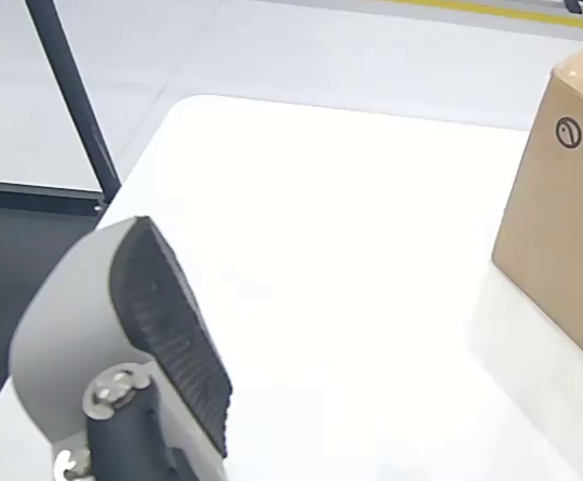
How far off is the point at <39, 248> from whoever took this picture (cm)? Roughly is fine. 75cm.
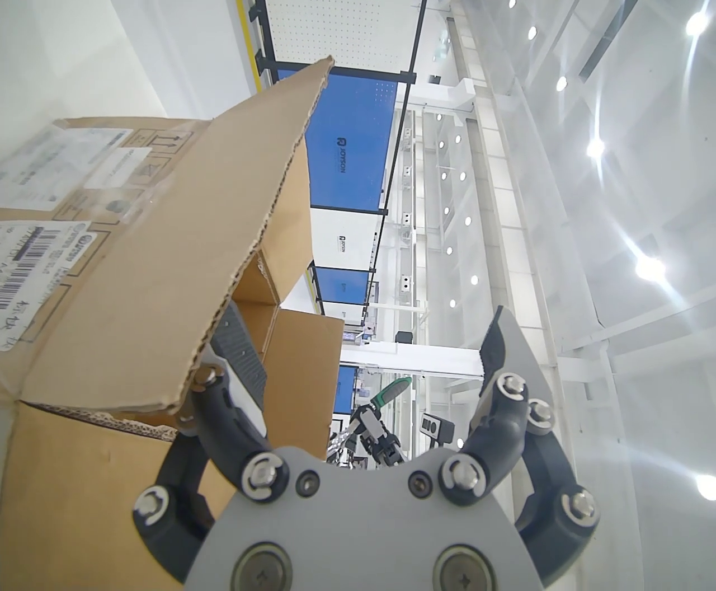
How far off is the point at <538, 455> from whoever took this picture (cm)? Roughly is fine. 7cm.
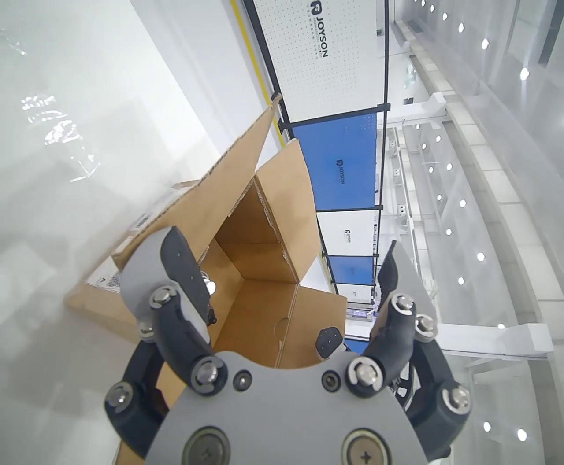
How far off is the point at <355, 27> from whoever took this picture (cm)? Roughly is fine. 161cm.
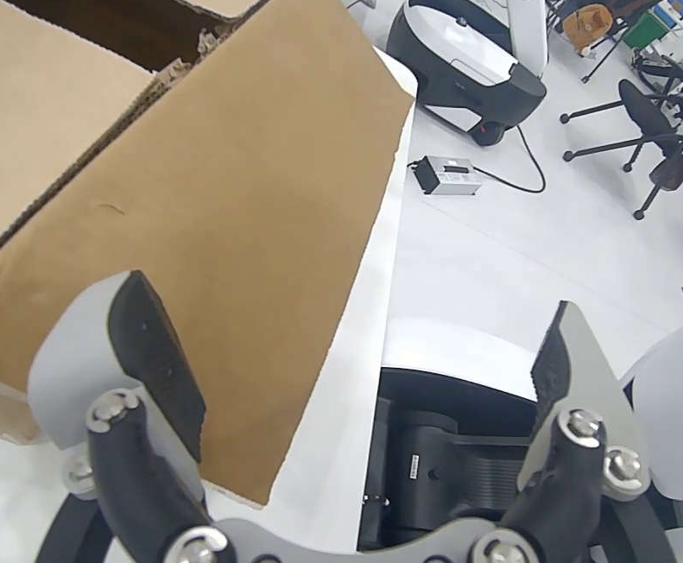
How far off is the point at <574, 297> from whoever took this picture (cm)? Roughly is fine. 179cm.
